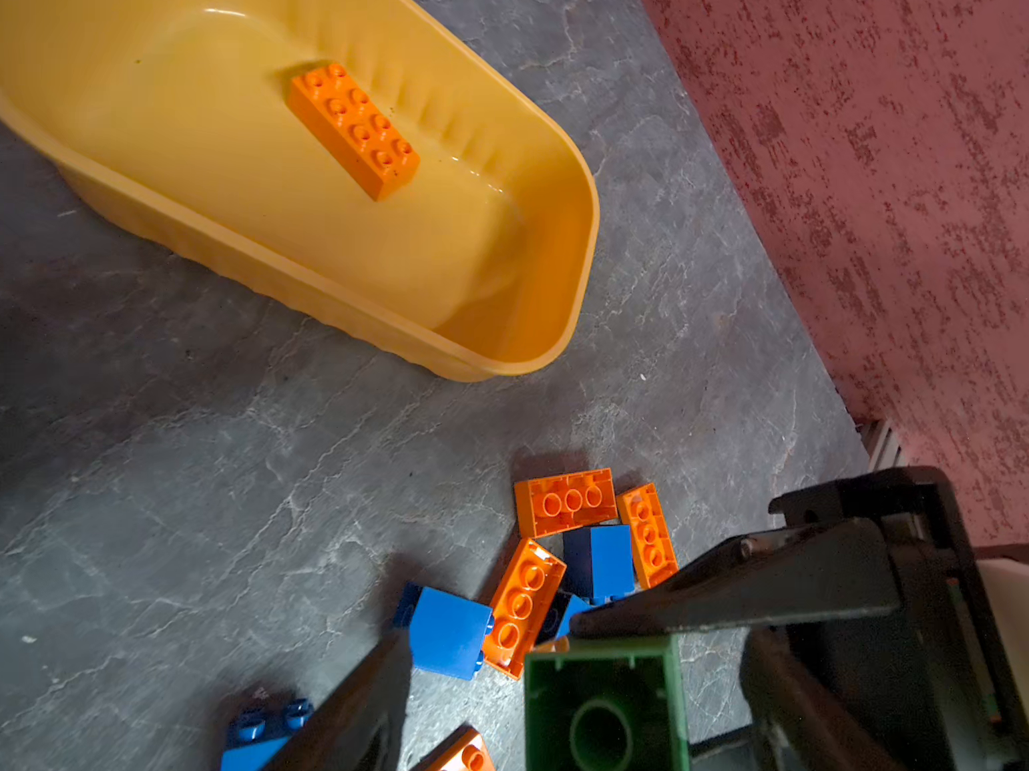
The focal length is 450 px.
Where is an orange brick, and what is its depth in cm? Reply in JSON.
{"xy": [329, 104], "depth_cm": 24.2}
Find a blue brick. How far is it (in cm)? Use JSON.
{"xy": [445, 621], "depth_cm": 21.7}
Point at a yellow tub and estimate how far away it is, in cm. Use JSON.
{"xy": [142, 90], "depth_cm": 21.2}
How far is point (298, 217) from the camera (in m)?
0.241
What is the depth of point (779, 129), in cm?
52.9
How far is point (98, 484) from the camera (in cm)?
18.2
